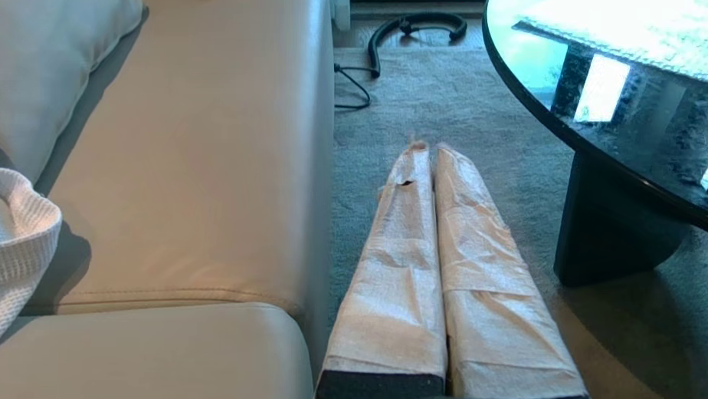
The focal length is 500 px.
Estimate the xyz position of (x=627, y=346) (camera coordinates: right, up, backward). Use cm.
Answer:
(45.0, -24.2, -79.5)

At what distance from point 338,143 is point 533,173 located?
0.464m

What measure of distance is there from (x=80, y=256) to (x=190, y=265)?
9.2cm

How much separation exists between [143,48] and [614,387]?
0.831 meters

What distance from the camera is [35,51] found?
0.486 m

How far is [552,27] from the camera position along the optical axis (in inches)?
26.76

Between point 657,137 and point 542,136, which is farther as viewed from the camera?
point 542,136

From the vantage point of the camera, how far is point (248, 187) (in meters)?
0.468

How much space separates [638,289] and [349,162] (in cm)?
65.0

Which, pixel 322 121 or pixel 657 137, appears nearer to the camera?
pixel 657 137

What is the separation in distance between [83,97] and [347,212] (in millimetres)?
578

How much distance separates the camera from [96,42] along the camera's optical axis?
575 mm

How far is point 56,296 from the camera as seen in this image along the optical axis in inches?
15.72

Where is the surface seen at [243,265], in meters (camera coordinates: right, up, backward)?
(-0.090, -0.053, -0.413)

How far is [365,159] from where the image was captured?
1.161 meters

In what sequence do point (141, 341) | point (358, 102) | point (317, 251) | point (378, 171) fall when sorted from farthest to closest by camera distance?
point (358, 102) → point (378, 171) → point (317, 251) → point (141, 341)

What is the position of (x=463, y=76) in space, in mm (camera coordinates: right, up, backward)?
(318, 355, -1410)

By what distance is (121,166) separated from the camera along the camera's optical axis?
484 millimetres

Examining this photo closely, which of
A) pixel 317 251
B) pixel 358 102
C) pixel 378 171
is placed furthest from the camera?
pixel 358 102

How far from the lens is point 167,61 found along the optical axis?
2.009ft

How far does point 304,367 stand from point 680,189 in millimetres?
372

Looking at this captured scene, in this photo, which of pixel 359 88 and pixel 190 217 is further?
pixel 359 88

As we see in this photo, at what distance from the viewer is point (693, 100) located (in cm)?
54.2
